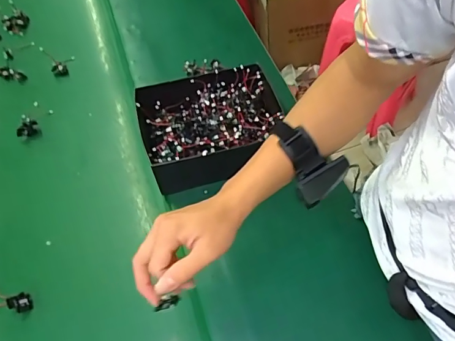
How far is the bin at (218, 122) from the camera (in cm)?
68.9
